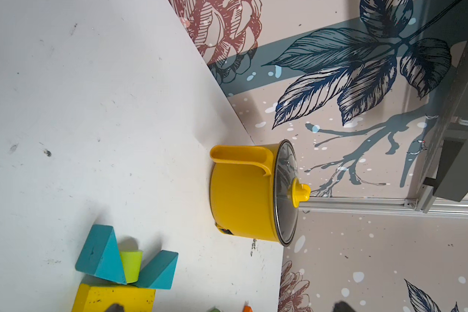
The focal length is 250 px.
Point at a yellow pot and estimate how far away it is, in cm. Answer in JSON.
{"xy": [256, 192], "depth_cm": 38.5}
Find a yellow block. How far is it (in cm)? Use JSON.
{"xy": [96, 297], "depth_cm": 23.1}
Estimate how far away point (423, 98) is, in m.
0.475
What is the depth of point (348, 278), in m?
0.799
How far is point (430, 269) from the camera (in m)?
0.718
